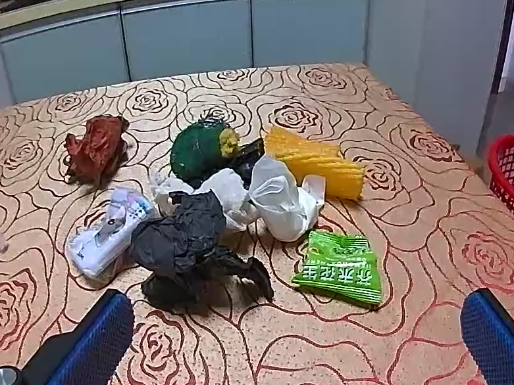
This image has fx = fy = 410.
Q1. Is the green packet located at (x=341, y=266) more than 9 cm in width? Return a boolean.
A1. false

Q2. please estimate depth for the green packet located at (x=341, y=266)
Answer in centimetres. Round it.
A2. around 27 cm

